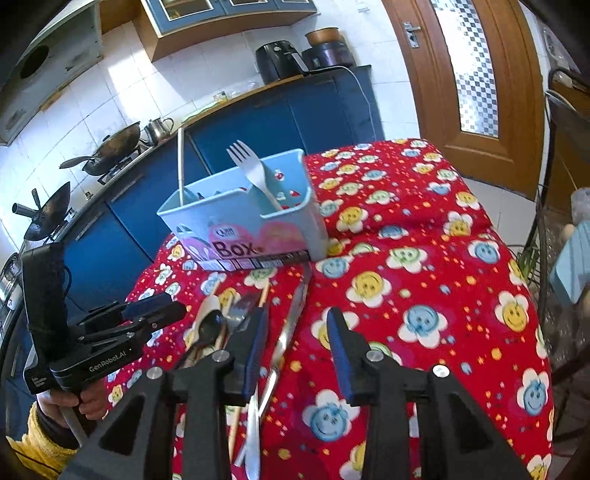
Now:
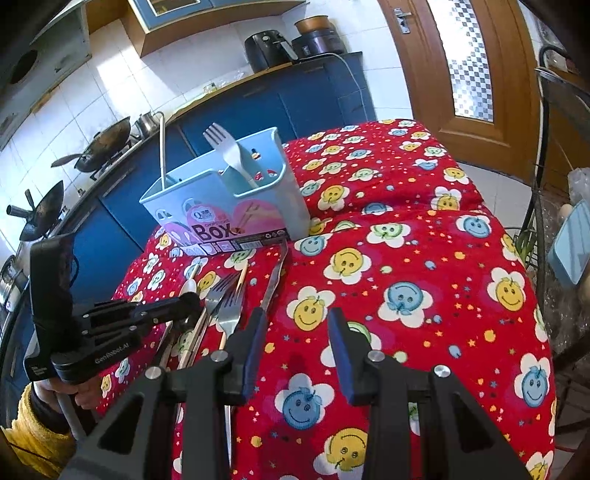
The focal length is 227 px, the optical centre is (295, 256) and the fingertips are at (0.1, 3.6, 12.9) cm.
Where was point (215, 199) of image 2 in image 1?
[239, 218]
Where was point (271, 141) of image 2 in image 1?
[298, 163]
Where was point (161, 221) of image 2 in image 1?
[179, 235]
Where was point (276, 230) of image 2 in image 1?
[297, 251]
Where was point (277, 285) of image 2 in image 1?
[303, 307]
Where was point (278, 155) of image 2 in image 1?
[304, 178]
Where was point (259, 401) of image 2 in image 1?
[287, 417]
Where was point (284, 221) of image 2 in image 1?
[306, 242]
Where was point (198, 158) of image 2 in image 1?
[219, 174]
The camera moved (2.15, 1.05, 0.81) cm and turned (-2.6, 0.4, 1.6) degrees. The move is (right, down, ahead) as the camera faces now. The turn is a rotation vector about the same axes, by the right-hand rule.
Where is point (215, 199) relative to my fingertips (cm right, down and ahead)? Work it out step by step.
In image 1: (239, 218)
Lens distortion: too large to triangulate
Depth ≈ 20.8 cm
Right of the camera ≈ -7.9 cm
Down from the camera ≈ -5.6 cm
From the fingertips = (right, down, depth) - fingertips = (-7.9, -5.6, 20.8) - (0.1, 3.6, 12.9) = (-8.0, -9.2, 7.9) cm
Between the fingers? no
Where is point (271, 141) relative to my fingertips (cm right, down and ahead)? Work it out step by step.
In image 1: (298, 163)
Lens distortion: small
Corrected for the turn = (298, 163) rotated by (2.6, -0.4, -1.6) degrees = (294, 151)
Parallax in x = 294 - 271 = 23 px
Pixels from centre = 294 - 295 = -1 px
Depth = (focal length * move right - pixels from centre * move ahead) / parallax = (227 * 2.15 - (-1) * 0.81) / 23 = (488.05 - (-0.81)) / 23 = 488.86 / 23 = 21.3 cm
Right of the camera ≈ -2.5 cm
Down from the camera ≈ -12.0 cm
From the fingertips = (right, down, depth) - fingertips = (-2.5, -12.0, 21.3) - (0.1, 3.6, 12.9) = (-2.6, -15.6, 8.4) cm
Between the fingers? no
